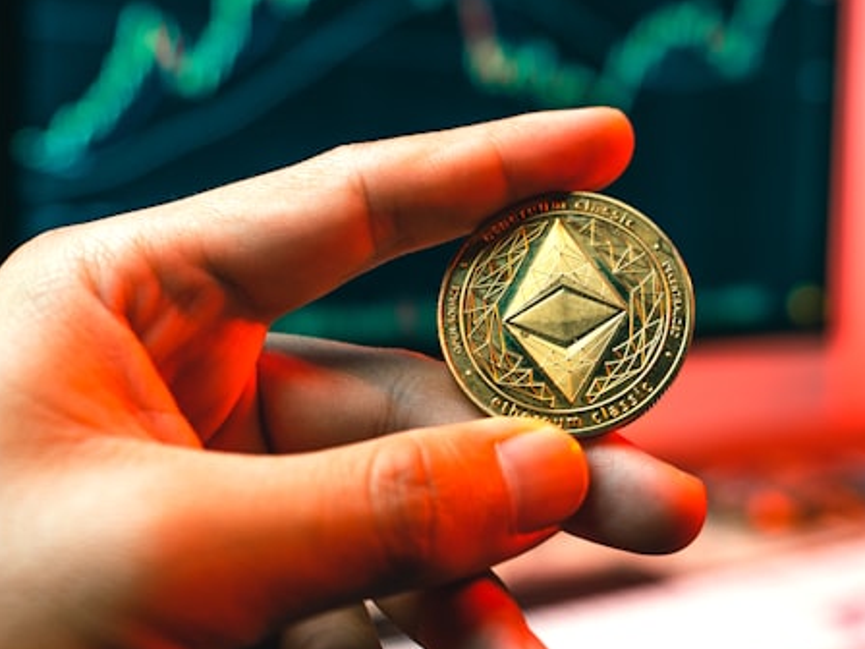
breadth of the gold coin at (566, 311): 4.0 cm
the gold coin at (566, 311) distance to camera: 19.0 cm
